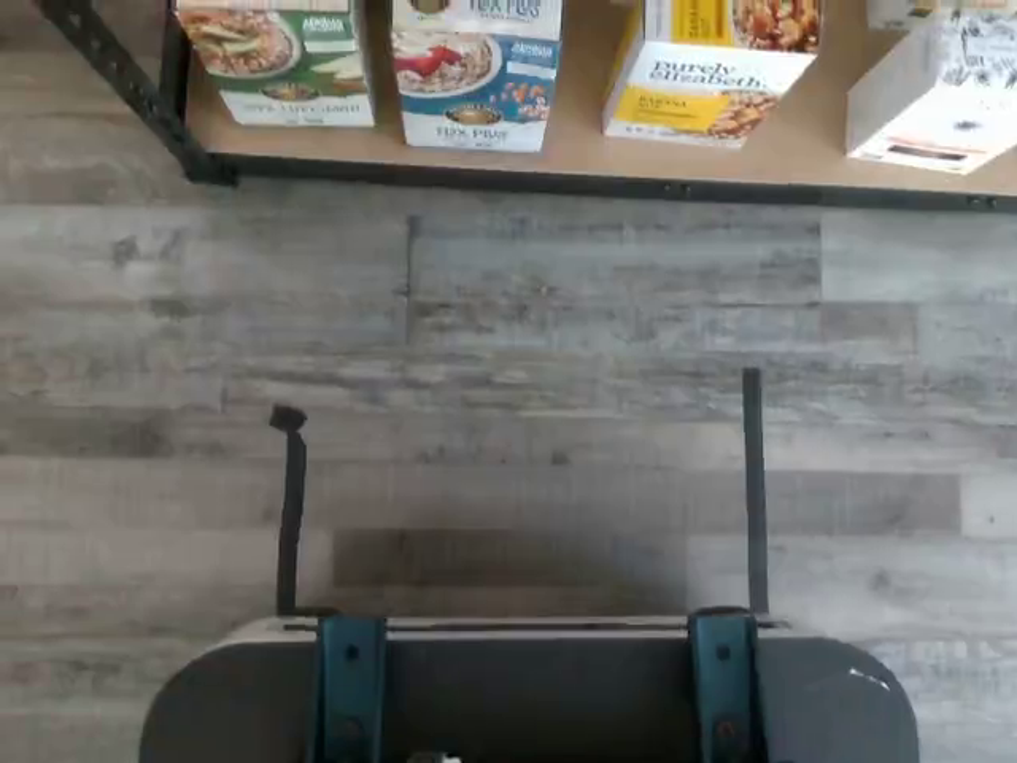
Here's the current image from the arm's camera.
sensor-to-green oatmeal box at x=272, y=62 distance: 754 mm
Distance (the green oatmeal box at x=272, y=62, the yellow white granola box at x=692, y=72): 328 mm
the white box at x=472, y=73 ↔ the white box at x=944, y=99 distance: 379 mm
